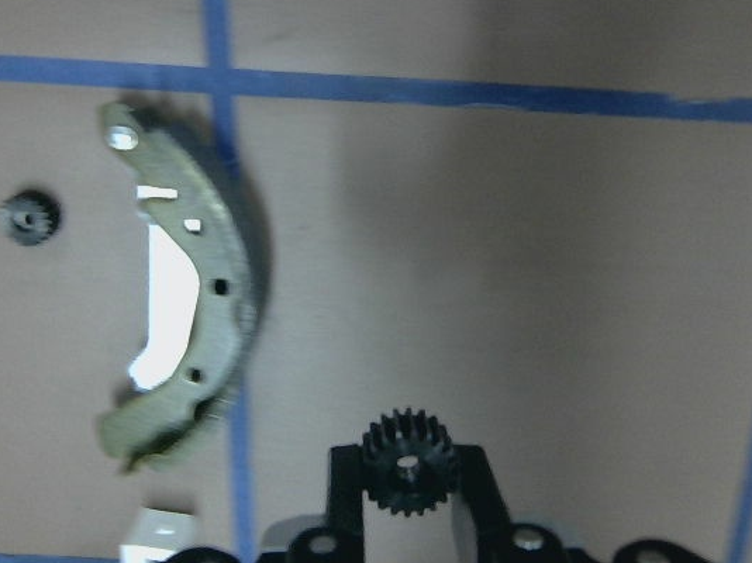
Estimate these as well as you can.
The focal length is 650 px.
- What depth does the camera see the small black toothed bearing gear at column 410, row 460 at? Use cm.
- 15.9 cm.
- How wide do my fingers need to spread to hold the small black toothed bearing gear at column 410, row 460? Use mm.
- 22 mm.
